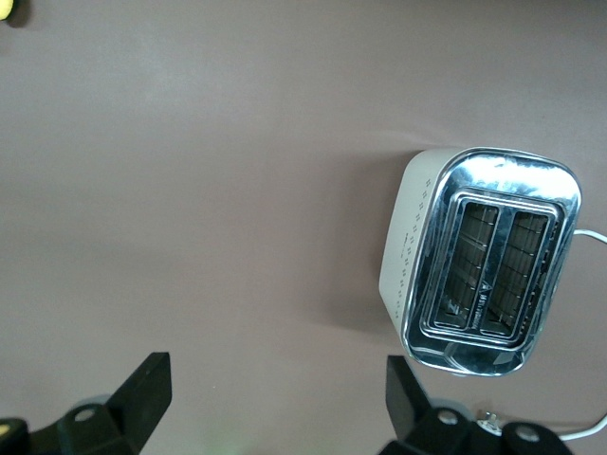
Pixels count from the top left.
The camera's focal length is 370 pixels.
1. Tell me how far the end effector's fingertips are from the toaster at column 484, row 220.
My estimate: 31.0 centimeters.
